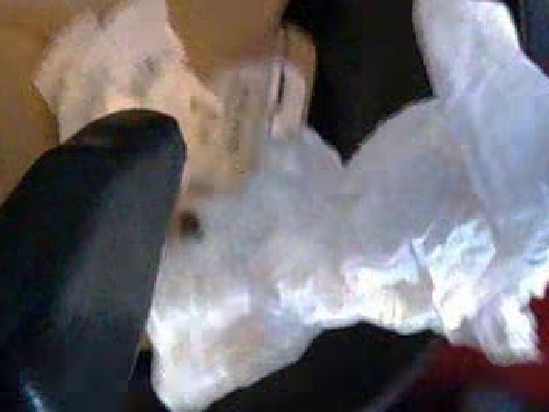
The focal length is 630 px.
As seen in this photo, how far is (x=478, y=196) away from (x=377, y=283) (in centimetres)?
2.5

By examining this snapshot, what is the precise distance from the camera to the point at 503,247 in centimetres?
9.7

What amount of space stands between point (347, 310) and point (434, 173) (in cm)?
3.2

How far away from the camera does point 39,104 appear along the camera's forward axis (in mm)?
309

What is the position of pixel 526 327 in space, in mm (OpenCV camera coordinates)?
(41, 20, 102)

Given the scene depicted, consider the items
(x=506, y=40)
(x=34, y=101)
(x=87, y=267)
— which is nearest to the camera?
(x=87, y=267)

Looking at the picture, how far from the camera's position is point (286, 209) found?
0.412 ft

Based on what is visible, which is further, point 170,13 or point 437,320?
point 170,13

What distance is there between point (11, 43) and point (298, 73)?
0.541ft

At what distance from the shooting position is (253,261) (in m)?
0.13

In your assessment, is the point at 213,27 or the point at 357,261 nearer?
the point at 357,261

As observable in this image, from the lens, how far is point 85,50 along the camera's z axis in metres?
0.32

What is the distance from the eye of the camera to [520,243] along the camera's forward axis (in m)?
0.10

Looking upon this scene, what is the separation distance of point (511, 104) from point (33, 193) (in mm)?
68

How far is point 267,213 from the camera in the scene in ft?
0.42

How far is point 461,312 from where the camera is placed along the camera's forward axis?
0.341 ft

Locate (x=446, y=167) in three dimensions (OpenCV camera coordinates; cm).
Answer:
(2.8, -0.6, 10.0)
